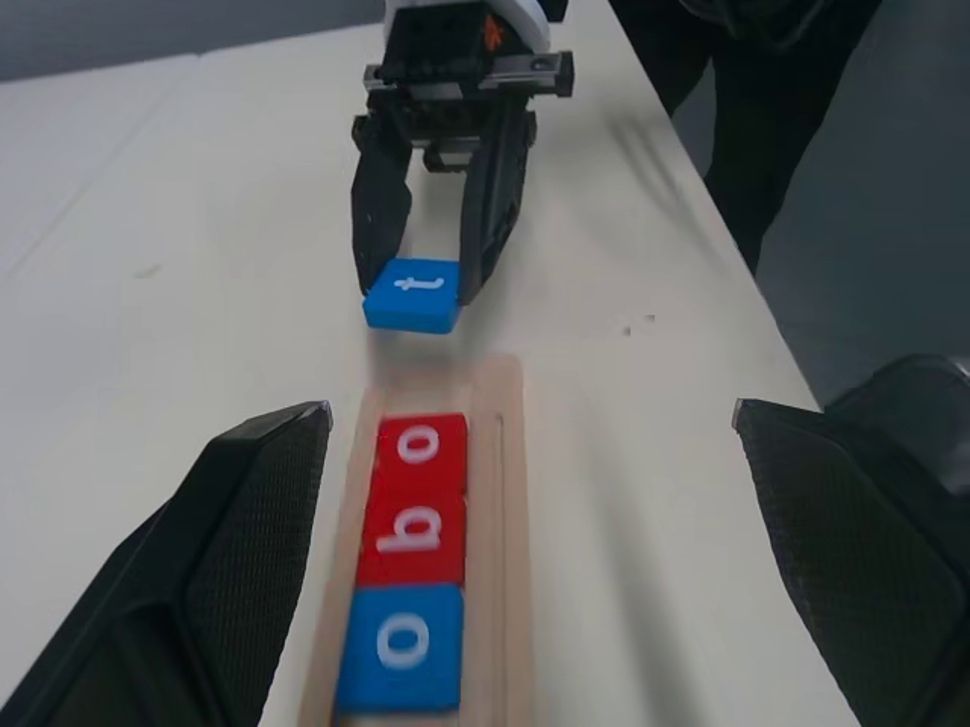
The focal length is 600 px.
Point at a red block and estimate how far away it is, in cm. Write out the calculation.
Location: (413, 544)
Edges: (362, 538), (464, 538)
Size in pixels = 464 − 362 = 102 px
Actual size ≈ 3.1 cm
Depth = focal length × actual size ÷ size in pixels = 600 × 3.1 ÷ 102 = 18.2 cm
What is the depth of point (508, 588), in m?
0.175
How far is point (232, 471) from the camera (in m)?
0.070
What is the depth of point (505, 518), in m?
0.190
